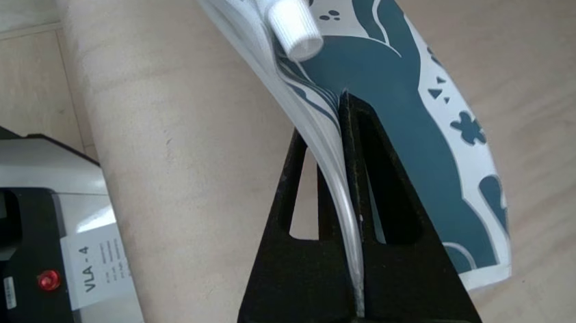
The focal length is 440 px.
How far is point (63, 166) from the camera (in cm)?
67.6
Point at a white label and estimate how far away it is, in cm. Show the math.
Pixel: (93, 252)
Endpoints: (84, 231), (103, 300)
Size in the image = sqrt((103 - 84)^2 + (300 - 231)^2) = 72 px
True size: about 10.3 cm
Depth = focal length * true size / size in the image = 440 * 10.3 / 72 = 62.9 cm
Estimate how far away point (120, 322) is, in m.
0.62
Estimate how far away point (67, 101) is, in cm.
97.8
